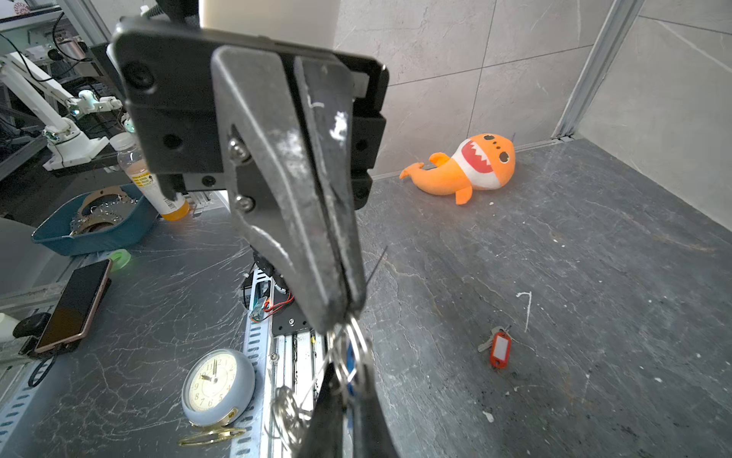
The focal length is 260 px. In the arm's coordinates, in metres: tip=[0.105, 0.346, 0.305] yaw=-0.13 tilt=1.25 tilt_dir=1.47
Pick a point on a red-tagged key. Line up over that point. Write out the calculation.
Red-tagged key: at (501, 341)
Going straight down, the gripper lands at: (346, 376)
Error right in the image ≈ 0.195 m
Error up in the image ≈ 0.120 m
Image right, in the arm's axes = (cos(yaw), sin(yaw)) = (cos(-0.13), sin(-0.13)) = (0.992, -0.130)
Image up, in the arm's axes = (-sin(yaw), cos(yaw)) = (0.130, 0.992)
Move = error right × image right + error up × image up = 0.195 × (0.992, -0.130) + 0.120 × (0.130, 0.992) = (0.209, 0.094) m
Goal = tip + move = (0.105, 0.346) + (0.209, 0.094) = (0.314, 0.440) m
Length of the move = √(0.209² + 0.094²) = 0.229 m
Lined up before moving (within 0.02 m)? 0.229 ≥ 0.02, so no
